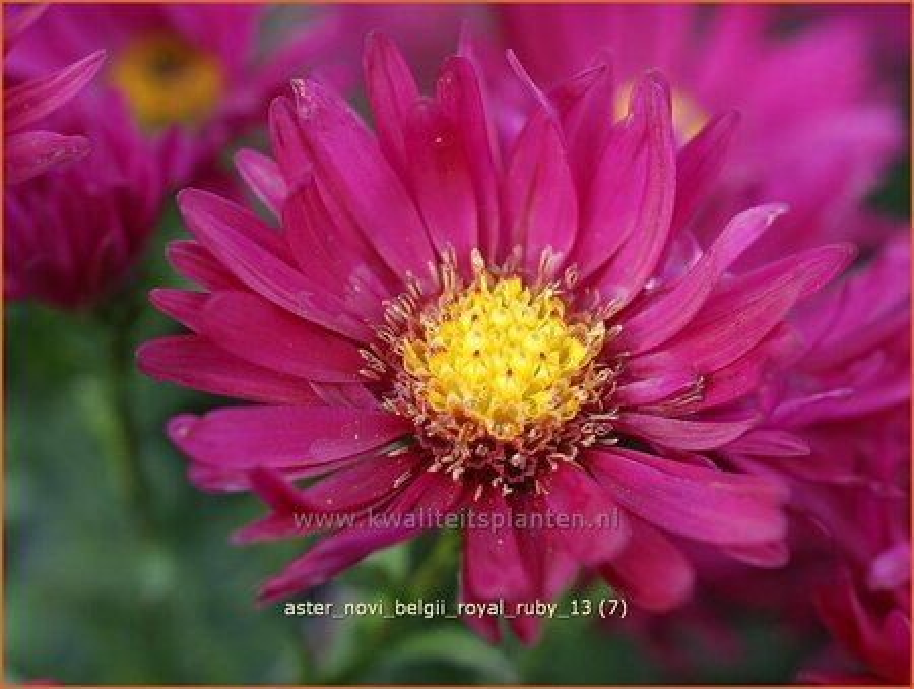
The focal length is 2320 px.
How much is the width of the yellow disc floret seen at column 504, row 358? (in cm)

1.0 cm

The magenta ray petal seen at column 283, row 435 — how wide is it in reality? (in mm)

3 mm

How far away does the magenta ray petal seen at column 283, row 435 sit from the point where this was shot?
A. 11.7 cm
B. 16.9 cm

A

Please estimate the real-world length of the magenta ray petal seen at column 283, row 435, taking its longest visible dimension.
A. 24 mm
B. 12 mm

B

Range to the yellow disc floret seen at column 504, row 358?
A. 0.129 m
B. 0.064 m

A

